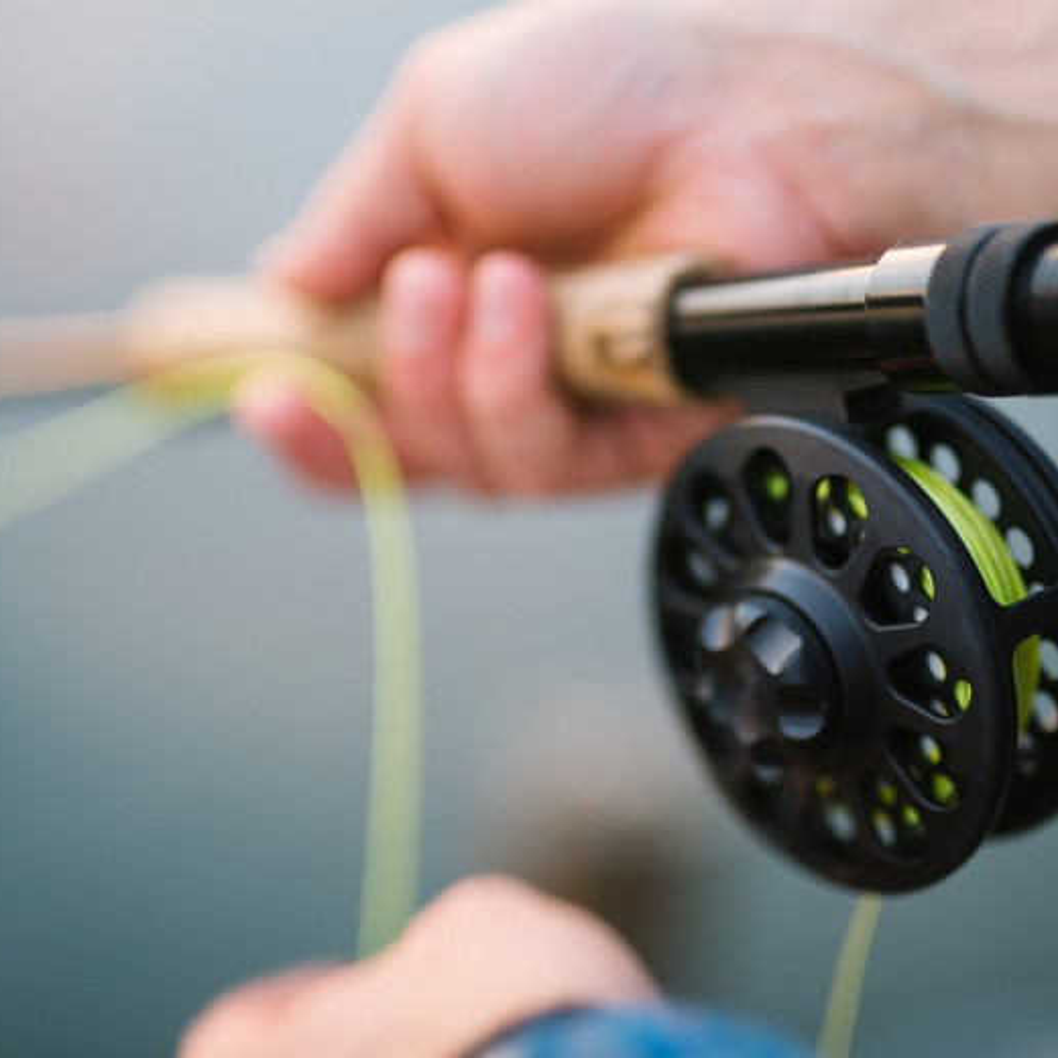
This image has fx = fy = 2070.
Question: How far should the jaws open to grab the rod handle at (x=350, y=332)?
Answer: 2.4 cm

